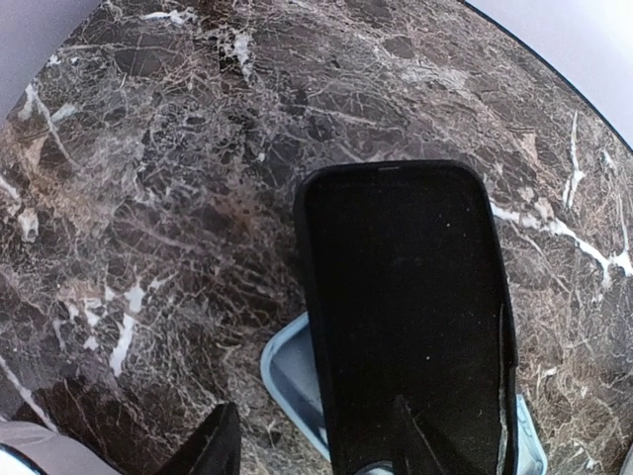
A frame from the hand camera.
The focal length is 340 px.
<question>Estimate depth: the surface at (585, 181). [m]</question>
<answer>The depth is 0.152 m.</answer>
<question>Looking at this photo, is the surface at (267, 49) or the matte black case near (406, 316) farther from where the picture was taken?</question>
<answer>The surface at (267, 49) is the more distant one.</answer>
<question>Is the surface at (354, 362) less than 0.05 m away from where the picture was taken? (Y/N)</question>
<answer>N</answer>
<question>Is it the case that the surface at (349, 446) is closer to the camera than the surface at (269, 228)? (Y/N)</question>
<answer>Y</answer>
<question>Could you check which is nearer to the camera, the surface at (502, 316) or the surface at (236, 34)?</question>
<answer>The surface at (502, 316), I think.</answer>
